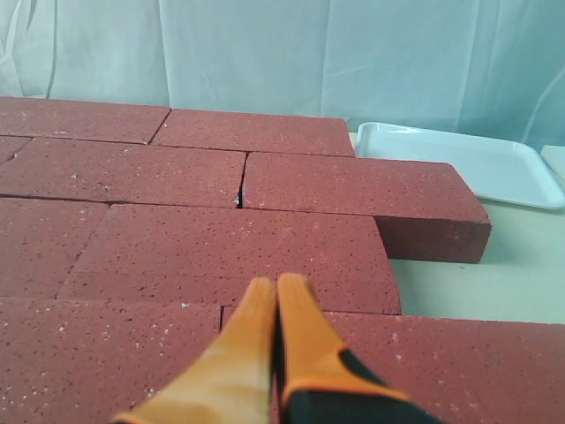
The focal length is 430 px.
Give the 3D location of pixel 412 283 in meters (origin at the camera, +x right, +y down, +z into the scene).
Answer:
(0.121, 0.082, 0.401)

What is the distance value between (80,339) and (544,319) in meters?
0.36

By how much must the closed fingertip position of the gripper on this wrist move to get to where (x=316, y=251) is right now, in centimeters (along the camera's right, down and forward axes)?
(2.9, 1.5, 23.0)

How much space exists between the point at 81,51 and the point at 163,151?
33.9 cm

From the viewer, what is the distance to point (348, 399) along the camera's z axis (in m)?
0.07

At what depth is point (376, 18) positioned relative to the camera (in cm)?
64.8

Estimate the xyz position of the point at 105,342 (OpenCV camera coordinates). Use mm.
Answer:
(-105, 89, 263)

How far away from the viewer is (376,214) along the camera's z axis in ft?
1.32

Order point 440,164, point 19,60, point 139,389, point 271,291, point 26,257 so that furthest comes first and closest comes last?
point 19,60
point 440,164
point 26,257
point 139,389
point 271,291

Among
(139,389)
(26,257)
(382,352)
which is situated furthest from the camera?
(26,257)

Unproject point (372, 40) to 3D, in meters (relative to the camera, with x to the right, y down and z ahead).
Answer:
(0.140, -0.232, 0.663)

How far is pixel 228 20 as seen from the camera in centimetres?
66.4

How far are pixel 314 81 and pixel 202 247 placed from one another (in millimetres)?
437

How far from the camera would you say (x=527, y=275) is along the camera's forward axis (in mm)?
421

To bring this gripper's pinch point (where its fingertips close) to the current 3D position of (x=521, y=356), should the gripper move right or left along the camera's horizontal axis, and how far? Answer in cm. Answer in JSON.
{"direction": "right", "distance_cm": 15.1}

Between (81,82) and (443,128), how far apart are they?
1.989ft

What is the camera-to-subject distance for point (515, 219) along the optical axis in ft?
1.65

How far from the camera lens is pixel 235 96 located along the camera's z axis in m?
0.72

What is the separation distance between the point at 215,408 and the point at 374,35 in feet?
2.21

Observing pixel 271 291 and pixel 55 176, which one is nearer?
pixel 271 291

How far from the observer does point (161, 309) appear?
0.29 m

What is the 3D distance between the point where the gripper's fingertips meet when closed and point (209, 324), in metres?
0.17

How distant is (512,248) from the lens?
45.5 cm

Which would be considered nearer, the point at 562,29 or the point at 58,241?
the point at 58,241

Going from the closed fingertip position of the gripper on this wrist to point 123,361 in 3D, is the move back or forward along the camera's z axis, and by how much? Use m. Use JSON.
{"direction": "forward", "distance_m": 0.133}

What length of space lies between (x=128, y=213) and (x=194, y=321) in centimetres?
14.2

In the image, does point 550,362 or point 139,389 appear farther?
point 550,362
